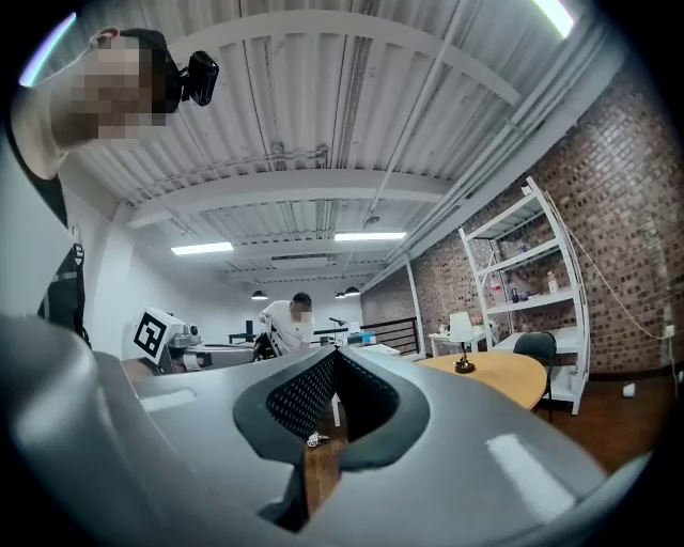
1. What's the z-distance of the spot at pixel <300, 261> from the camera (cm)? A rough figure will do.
Around 409 cm.
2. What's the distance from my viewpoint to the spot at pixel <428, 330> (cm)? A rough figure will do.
Roughly 336 cm from the viewpoint.
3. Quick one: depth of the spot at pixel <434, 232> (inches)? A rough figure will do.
I'd say 119 in.
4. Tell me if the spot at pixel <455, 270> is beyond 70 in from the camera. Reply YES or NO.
YES.
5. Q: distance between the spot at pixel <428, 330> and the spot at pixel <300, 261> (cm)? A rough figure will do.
Estimated: 360 cm.
